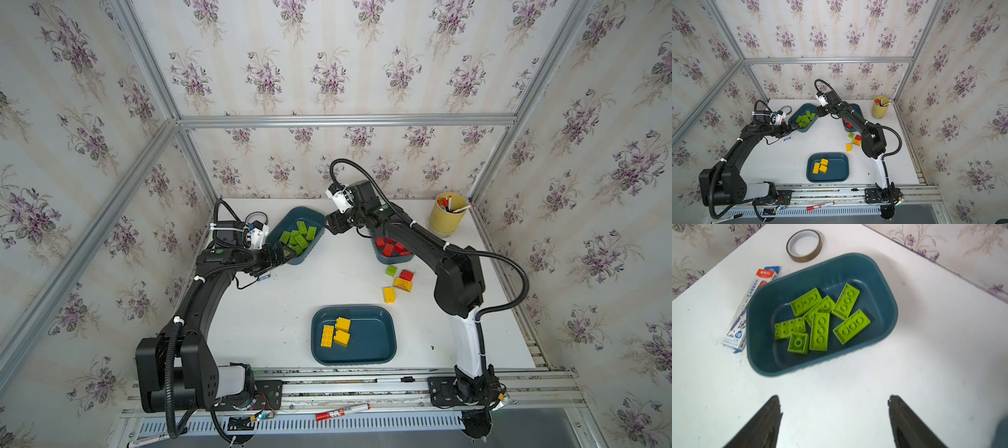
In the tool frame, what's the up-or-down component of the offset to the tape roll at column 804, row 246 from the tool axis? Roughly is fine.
Should be 46 millimetres up.
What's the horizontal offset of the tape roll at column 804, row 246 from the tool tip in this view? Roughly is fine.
Maybe 69 millimetres left.
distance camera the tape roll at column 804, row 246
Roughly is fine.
That's 416 millimetres.
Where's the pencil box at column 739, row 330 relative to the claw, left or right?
The answer is left.
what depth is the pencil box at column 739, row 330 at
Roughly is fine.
Depth: 334 millimetres.
